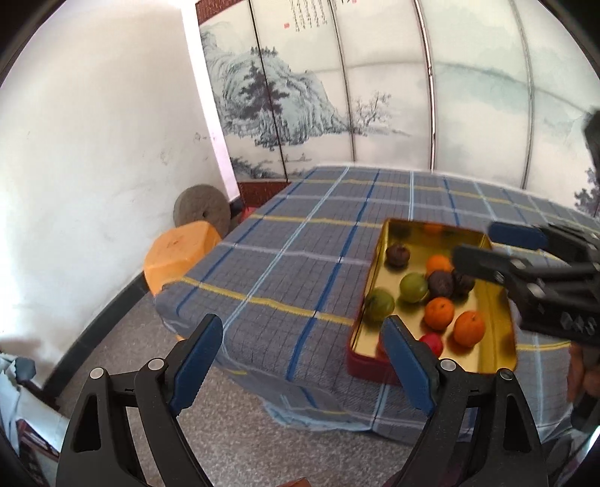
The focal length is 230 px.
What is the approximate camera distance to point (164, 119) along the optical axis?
1146 mm

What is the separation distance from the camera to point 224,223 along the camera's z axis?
169.1cm

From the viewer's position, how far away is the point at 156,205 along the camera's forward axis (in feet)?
4.22

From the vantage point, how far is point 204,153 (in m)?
1.53

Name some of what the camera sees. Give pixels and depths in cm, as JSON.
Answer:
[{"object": "orange stool", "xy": [180, 255], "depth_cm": 73.9}, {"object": "painted folding screen", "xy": [375, 93], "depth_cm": 88.7}, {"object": "blue-grey checked cloth", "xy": [300, 247], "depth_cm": 39.7}, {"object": "round grey millstone", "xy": [202, 211], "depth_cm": 152.9}]

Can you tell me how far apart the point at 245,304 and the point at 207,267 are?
0.13 m

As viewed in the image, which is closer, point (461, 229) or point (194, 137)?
point (461, 229)

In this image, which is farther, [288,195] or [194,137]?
[194,137]

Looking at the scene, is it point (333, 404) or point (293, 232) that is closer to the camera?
point (333, 404)

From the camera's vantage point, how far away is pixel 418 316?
0.25m

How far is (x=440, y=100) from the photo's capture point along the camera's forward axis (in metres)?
0.67

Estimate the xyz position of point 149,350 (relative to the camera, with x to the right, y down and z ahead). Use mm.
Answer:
(-794, 511, 940)

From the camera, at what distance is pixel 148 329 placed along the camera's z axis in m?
1.06

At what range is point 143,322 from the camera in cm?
110.0

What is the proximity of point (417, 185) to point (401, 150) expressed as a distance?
0.57 meters

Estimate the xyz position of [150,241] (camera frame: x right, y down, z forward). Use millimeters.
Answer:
(-1002, -80, 1302)

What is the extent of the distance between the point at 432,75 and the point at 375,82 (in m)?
0.31

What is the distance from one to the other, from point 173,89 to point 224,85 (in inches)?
14.68
